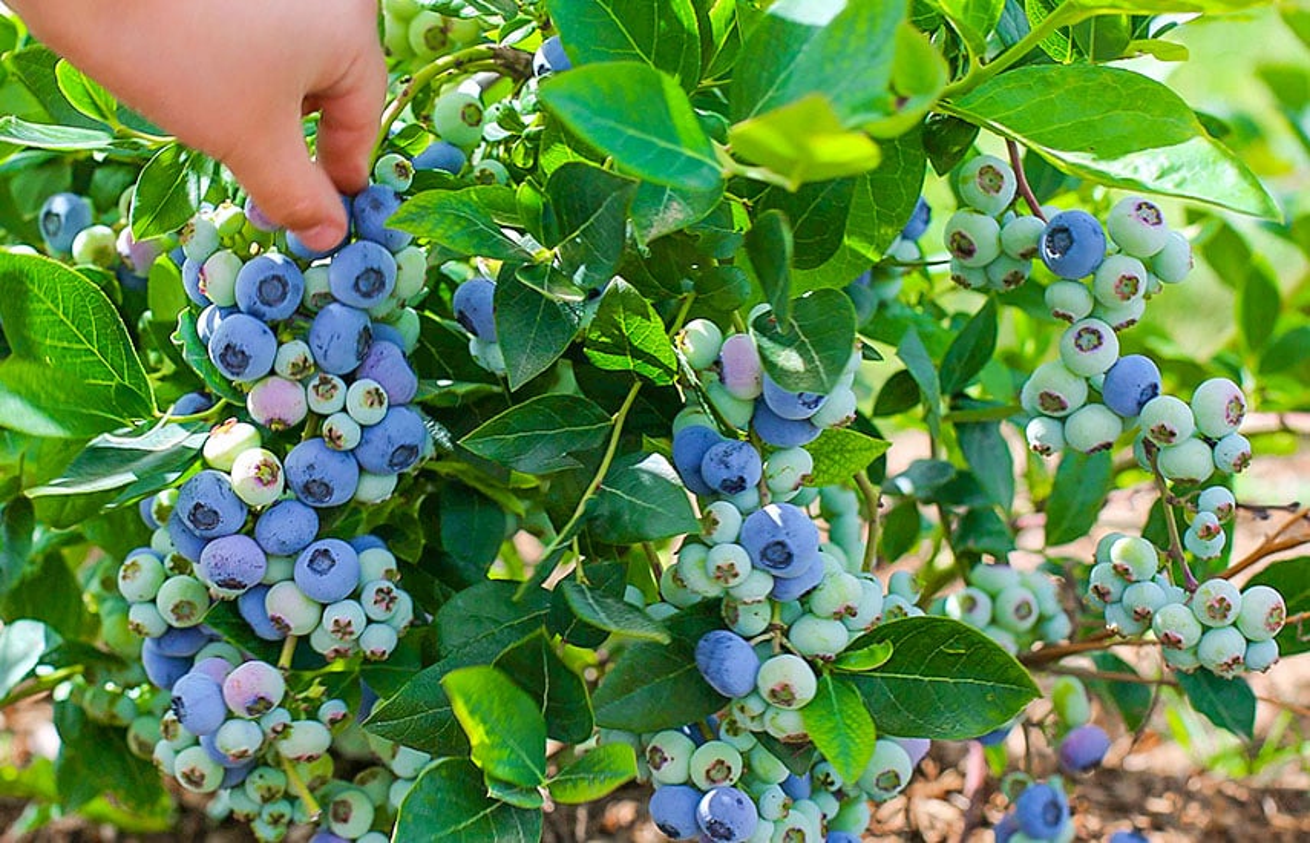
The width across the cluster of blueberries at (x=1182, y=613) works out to 4 cm.
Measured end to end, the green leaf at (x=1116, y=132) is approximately 6 cm.
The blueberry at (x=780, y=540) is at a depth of 40 cm.
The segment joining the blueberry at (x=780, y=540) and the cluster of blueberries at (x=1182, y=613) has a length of 10 cm.
